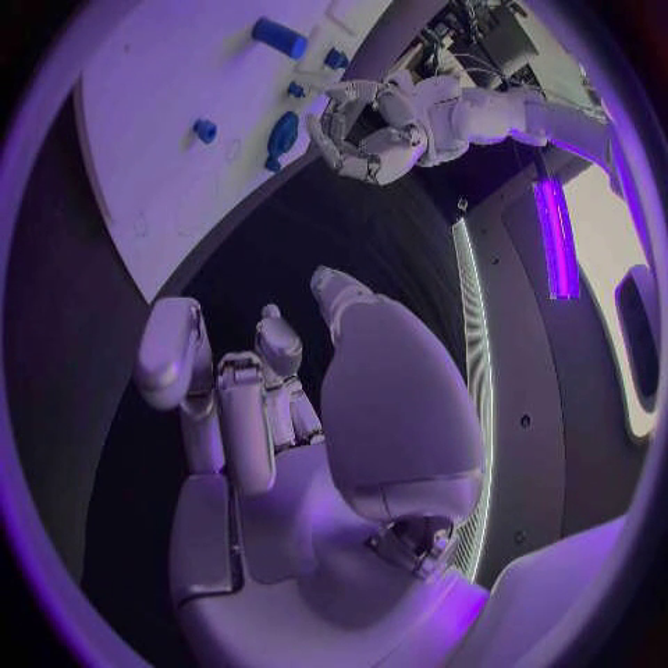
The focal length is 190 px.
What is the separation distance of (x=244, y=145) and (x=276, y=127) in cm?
5.8

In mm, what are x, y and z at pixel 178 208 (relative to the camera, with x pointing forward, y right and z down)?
(135, -148, -99)

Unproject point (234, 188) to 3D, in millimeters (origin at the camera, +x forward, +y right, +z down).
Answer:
(211, -130, -160)

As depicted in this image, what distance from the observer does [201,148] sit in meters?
0.112

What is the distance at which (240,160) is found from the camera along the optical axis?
0.589 ft

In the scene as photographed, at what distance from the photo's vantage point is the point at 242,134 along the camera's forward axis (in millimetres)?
149

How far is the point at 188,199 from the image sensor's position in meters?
0.141

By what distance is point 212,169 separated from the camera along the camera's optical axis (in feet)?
0.479

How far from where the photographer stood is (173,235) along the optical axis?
14.9 cm

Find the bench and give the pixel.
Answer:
(173, 194)

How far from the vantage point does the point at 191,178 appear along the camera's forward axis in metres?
0.127

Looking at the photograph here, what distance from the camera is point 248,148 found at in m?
0.177
